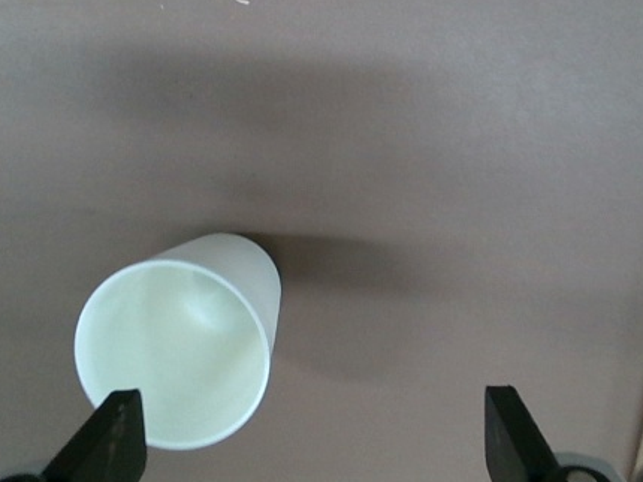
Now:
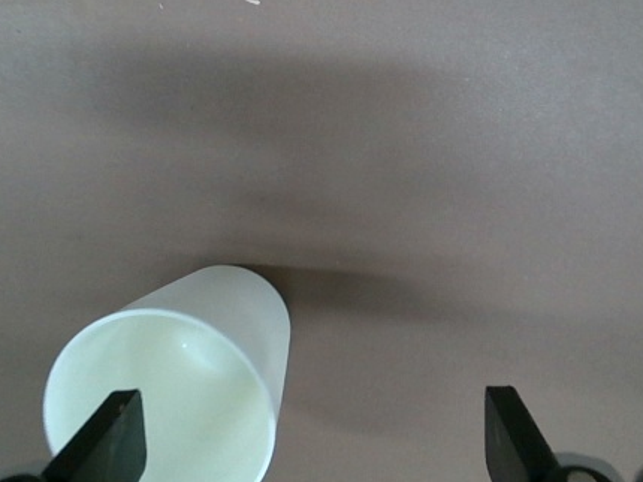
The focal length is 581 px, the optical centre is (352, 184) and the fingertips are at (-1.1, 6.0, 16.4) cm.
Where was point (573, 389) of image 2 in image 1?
[528, 337]
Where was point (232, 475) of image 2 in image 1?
[230, 406]
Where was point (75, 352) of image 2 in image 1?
[97, 304]
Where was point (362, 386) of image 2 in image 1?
[344, 337]
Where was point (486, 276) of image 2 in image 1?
[451, 239]
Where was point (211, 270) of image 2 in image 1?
[211, 237]
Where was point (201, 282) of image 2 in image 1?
[203, 245]
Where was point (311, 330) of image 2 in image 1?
[300, 289]
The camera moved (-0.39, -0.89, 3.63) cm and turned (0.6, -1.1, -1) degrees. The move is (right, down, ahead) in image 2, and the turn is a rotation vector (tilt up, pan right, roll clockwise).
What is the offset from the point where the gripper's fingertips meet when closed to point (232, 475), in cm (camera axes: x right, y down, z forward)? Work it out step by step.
Same point in image 1: (230, 406)
Lens distortion: small
Corrected for the turn = (230, 406) rotated by (-0.6, 1.1, 1) degrees = (237, 410)
Parallax in y = 410 − 475 = -65 px
Pixels from centre = 410 − 184 = 226 px
Depth = (focal length × move down − pixels from centre × move ahead) ÷ parallax = (581 × (-0.89) − 226 × 3.63) ÷ (-65) = (-517.09 − 820.38) ÷ (-65) = -1337.47 ÷ (-65) = 20.6 cm
Right of the camera = (x − centre x) × depth ÷ focal length = (232 − 352) × 20.6 ÷ 581 = -4.3 cm
Down from the camera = (y − centre y) × depth ÷ focal length = (475 − 184) × 20.6 ÷ 581 = 10.3 cm
Offset = (right, down, depth) − fingertips = (-4.3, 10.3, 20.6) − (-1.1, 6.0, 16.4) = (-3.2, 4.3, 4.2) cm
Between the fingers? no
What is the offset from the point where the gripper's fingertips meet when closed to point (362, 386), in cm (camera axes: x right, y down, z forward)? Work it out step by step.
Same point in image 1: (344, 337)
Lens distortion: small
Corrected for the turn = (344, 337) rotated by (-0.6, 1.1, 1) degrees = (352, 343)
Parallax in y = 343 − 386 = -43 px
Pixels from centre = 343 − 184 = 159 px
Depth = (focal length × move down − pixels from centre × move ahead) ÷ parallax = (581 × (-0.89) − 159 × 3.63) ÷ (-43) = (-517.09 − 577.17) ÷ (-43) = -1094.26 ÷ (-43) = 25.4 cm
Right of the camera = (x − centre x) × depth ÷ focal length = (362 − 352) × 25.4 ÷ 581 = 0.4 cm
Down from the camera = (y − centre y) × depth ÷ focal length = (386 − 184) × 25.4 ÷ 581 = 8.8 cm
Offset = (right, down, depth) − fingertips = (0.4, 8.8, 25.4) − (-1.1, 6.0, 16.4) = (1.5, 2.8, 9.0) cm
Between the fingers? no
